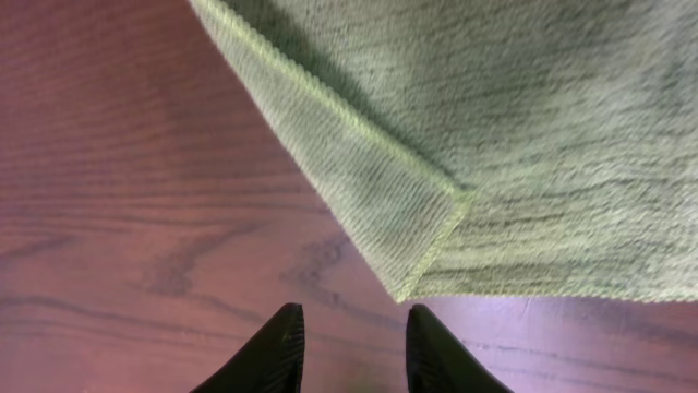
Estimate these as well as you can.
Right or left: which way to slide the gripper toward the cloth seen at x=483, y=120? That's right.
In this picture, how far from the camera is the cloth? It's 11.4 centimeters away.
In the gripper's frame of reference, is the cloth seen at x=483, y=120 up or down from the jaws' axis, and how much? Shift 4.4 centimeters up.
